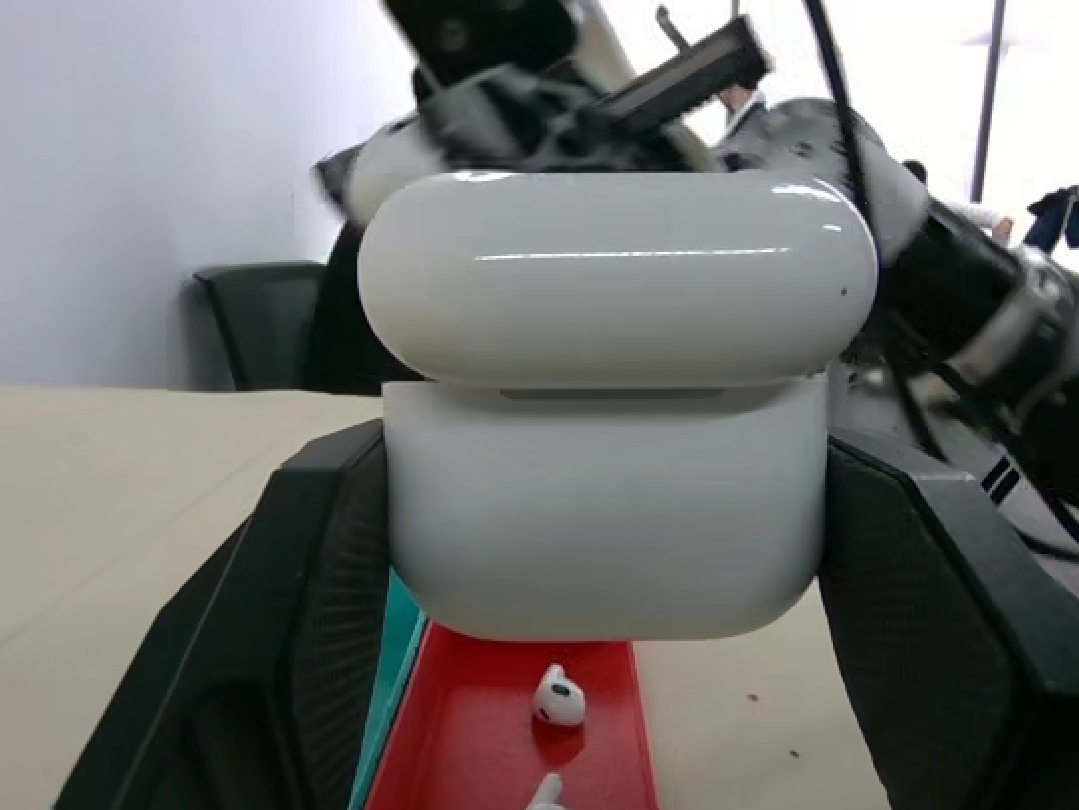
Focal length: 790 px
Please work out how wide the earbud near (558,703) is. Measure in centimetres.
approx. 1.8 centimetres

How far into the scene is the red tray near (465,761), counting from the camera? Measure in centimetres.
approx. 26.9 centimetres

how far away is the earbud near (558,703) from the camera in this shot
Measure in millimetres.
approx. 279 millimetres

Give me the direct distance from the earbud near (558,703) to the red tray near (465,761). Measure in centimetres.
approx. 3.7 centimetres

